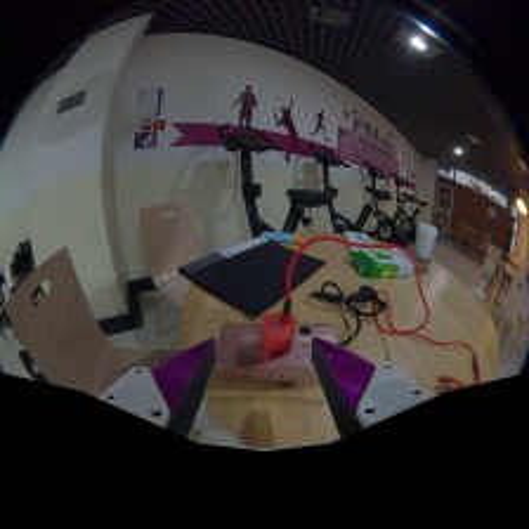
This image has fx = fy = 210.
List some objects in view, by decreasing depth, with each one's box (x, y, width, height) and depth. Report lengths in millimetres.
1. wooden chair: [139, 201, 62, 132], 1111 mm
2. white cup: [416, 222, 21, 40], 532 mm
3. green wipes package: [345, 231, 68, 48], 503 mm
4. black mouse pad: [179, 241, 147, 75], 444 mm
5. black cable: [312, 281, 75, 66], 363 mm
6. pink power strip: [215, 324, 120, 59], 230 mm
7. red charger: [262, 314, 33, 43], 215 mm

